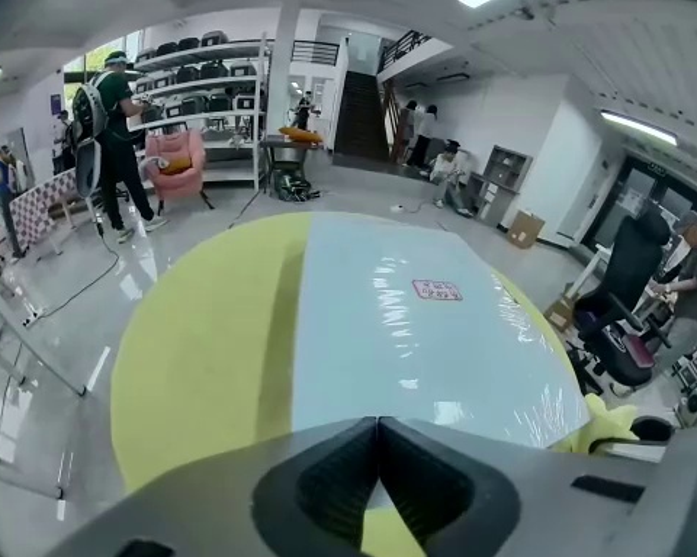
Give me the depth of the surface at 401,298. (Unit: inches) 7.2 in.
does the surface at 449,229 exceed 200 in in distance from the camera No.
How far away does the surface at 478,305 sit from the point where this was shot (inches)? 7.5 in.
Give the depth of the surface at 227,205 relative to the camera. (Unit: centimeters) 234.5 cm.
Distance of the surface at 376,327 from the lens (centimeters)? 15.5 cm.
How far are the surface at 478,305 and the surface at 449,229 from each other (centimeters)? 281.8 cm.
